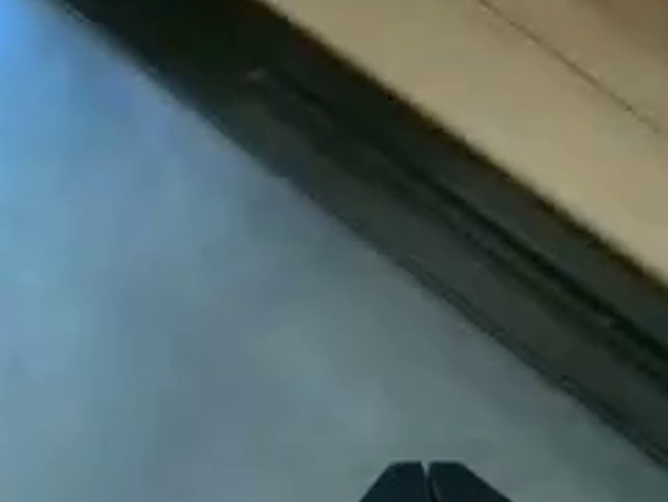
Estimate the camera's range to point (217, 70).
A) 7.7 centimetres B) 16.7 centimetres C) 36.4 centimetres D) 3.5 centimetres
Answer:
B
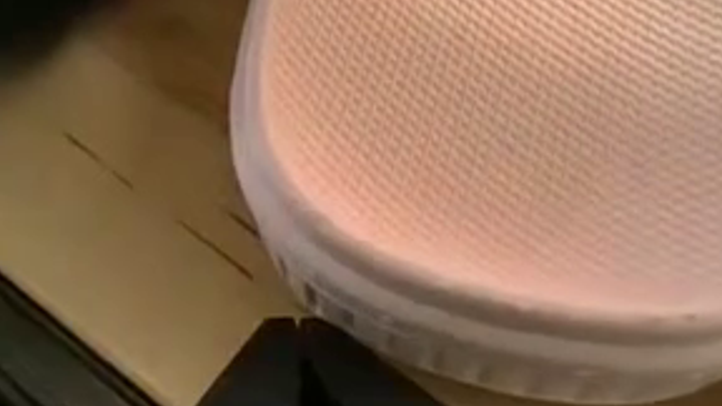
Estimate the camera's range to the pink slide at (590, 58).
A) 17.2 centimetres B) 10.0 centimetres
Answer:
B
